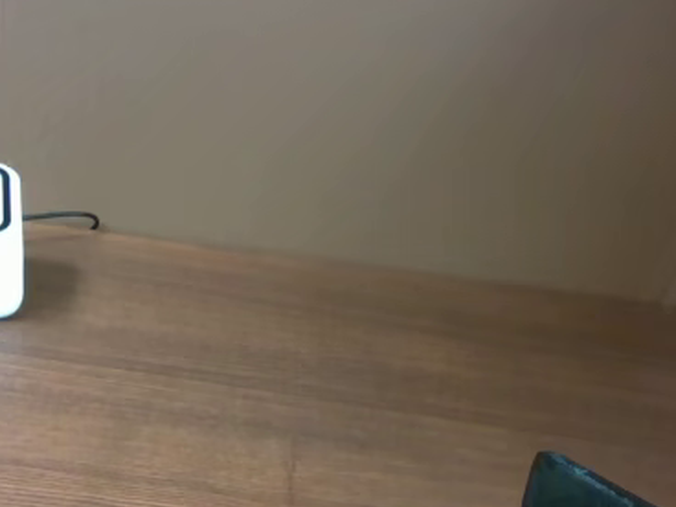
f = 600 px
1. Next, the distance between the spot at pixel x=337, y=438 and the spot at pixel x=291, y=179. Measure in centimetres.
I'd say 30.1 cm.
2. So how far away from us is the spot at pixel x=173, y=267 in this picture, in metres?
I'd say 0.565 m.
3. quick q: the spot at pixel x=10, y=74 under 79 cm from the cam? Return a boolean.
True
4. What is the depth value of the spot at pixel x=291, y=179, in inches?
The depth is 24.3 in.
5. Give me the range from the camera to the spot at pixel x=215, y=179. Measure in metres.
Depth: 0.604 m.
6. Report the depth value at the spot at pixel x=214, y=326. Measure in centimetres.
I'd say 48.4 cm.
